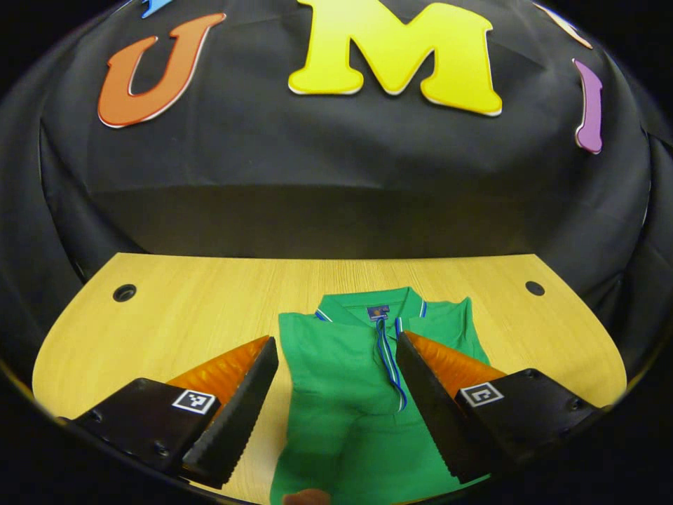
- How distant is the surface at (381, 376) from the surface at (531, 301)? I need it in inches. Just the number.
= 13.8
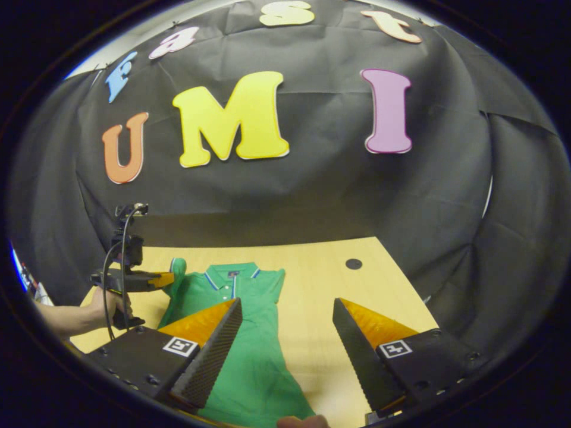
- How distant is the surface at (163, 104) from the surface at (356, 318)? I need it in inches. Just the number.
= 30.1
